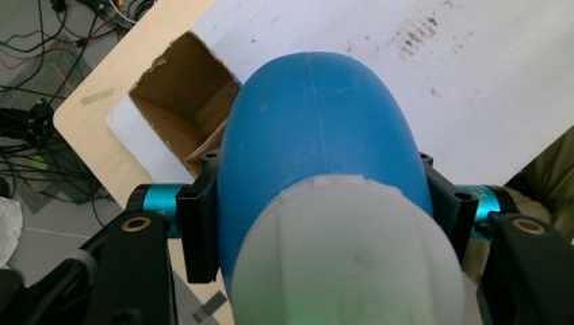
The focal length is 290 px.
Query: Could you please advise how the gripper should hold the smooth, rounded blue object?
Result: Firmly, from both sides
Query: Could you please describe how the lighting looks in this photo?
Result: The scene is lit with soft, fairly even light and no harsh shadows.
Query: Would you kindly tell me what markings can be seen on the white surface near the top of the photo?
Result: Dark smudges and specks
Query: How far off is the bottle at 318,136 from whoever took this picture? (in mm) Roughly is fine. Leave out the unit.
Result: 85
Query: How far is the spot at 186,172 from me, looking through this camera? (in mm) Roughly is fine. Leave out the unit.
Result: 475
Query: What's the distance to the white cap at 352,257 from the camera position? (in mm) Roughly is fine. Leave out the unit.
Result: 58
